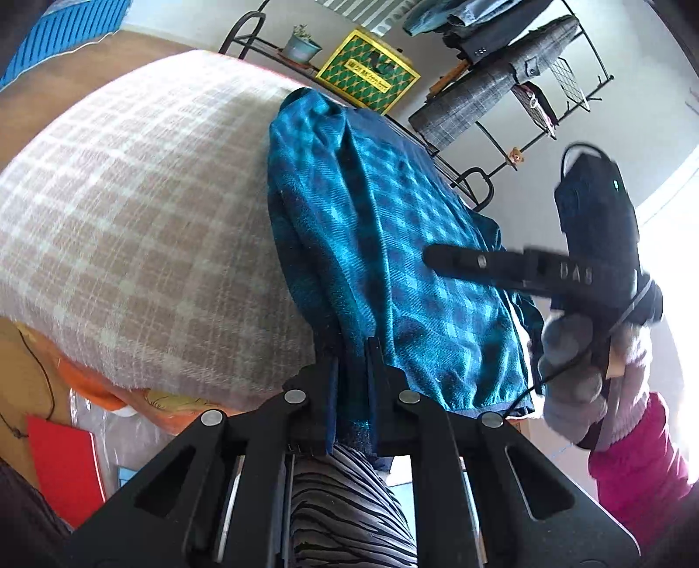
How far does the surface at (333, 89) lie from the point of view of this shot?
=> ~35.5 in
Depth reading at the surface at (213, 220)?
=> ~8.2 in
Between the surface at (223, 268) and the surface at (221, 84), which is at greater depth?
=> the surface at (221, 84)
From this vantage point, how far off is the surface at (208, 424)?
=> ~2.4 in
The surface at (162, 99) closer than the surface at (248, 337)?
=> no
